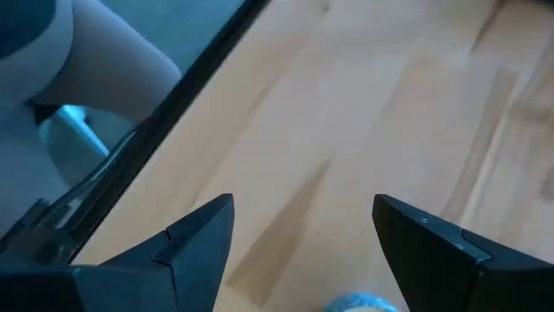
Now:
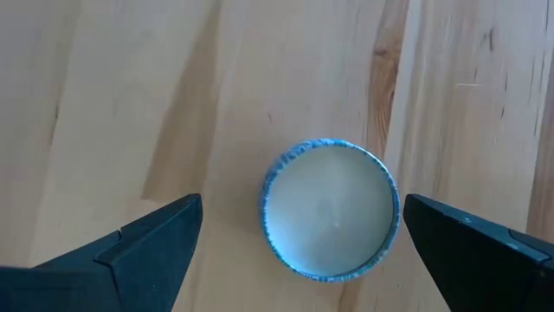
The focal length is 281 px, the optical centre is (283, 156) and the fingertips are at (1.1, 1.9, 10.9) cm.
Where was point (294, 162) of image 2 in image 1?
[354, 310]
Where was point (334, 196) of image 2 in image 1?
out of view
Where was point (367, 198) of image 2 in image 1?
out of view
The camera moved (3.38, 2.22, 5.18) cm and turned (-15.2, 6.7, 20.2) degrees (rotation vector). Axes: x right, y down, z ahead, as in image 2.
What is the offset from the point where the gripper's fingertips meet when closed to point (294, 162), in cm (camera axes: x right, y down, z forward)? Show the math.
In image 1: (354, 310)
Lens distortion: small
Corrected for the turn = (354, 310) rotated by (15.2, -6.7, -20.2) degrees = (347, 198)
Shift in x = 347 - 294 = 53 px
Pixels from centre = 347 - 283 = 64 px
Depth = (focal length × move right - pixels from centre × move ahead) / shift = (281 × 3.38 - 64 × 5.18) / 53 = (949.78 - 331.52) / 53 = 618.26 / 53 = 11.7 cm
Right of the camera = (x - centre x) × depth / focal length = (294 - 283) × 11.7 / 281 = 0.5 cm
Down from the camera = (y - centre y) × depth / focal length = (162 - 156) × 11.7 / 281 = 0.2 cm
From the fingertips = (right, down, depth) - fingertips = (0.5, 0.2, 11.7) - (1.1, 1.9, 10.9) = (-0.6, -1.7, 0.8) cm
Would closing now pinch that exact spot? maybe
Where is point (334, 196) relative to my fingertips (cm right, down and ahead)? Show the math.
In image 1: out of view, so can't triangulate
Depth by eye ≈ 11.9 cm
Right of the camera = (x - centre x) × depth / focal length = (334 - 283) × 11.9 / 281 = 2.2 cm
Down from the camera = (y - centre y) × depth / focal length = (196 - 156) × 11.9 / 281 = 1.7 cm
From the fingertips = (right, down, depth) - fingertips = (2.2, 1.7, 11.9) - (1.1, 1.9, 10.9) = (1.1, -0.2, 1.0) cm
Would closing now pinch that exact spot? maybe
